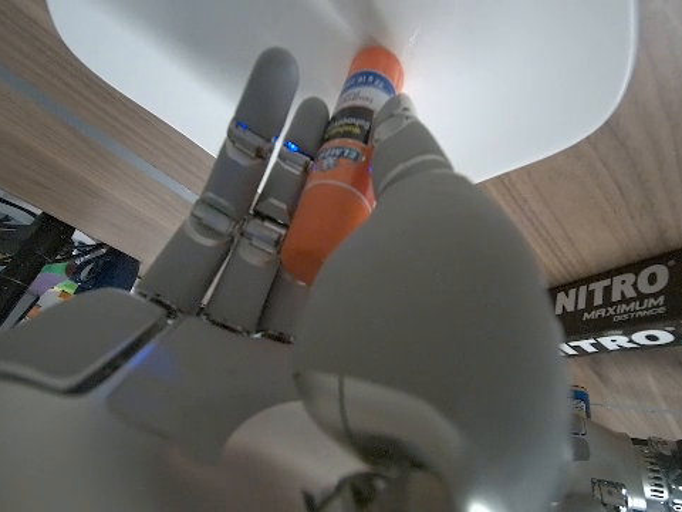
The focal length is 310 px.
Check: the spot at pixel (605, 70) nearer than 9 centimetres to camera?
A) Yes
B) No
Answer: B
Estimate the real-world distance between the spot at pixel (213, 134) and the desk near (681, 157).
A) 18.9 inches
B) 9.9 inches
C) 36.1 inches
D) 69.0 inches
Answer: B
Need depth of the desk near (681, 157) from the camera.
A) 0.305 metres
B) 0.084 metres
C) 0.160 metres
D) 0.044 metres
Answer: C
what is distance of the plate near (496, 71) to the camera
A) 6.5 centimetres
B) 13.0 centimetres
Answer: B
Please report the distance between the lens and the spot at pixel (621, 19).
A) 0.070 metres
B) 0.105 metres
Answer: B
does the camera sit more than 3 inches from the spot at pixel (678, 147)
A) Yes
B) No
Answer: A
